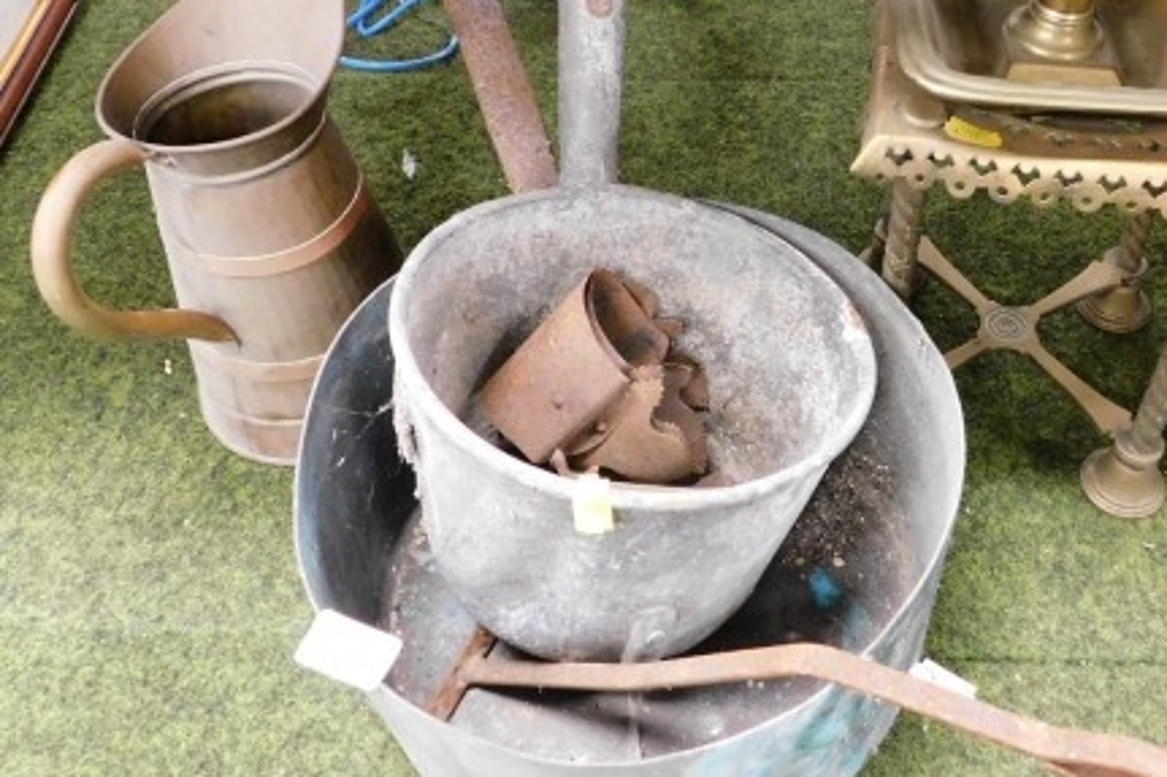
<question>Along the viewing direction, how far away is the paper tag at (x=347, y=651)? Use a full sentence.</question>
<answer>From the viewpoint of this photo, the paper tag at (x=347, y=651) is 1.25 m away.</answer>
<question>What size is the round brass foot at (x=1122, y=485) along its longest edge? Use a full sentence.</question>
<answer>The maximum extent of the round brass foot at (x=1122, y=485) is roughly 0.08 m.</answer>
